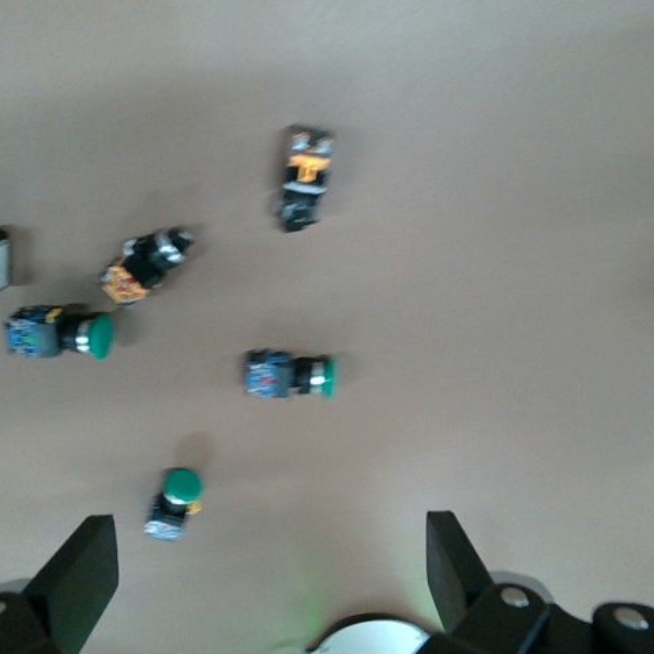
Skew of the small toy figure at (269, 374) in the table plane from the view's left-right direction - 2°
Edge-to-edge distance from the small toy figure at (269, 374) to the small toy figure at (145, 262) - 9.9 cm
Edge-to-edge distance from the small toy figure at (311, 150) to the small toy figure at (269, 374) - 11.5 cm
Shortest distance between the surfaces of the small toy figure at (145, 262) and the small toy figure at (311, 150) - 7.0 cm
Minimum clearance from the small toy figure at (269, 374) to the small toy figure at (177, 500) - 12.6 cm
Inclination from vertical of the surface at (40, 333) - 86°
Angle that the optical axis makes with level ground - 62°
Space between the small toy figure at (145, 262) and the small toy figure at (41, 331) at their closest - 2.3 cm
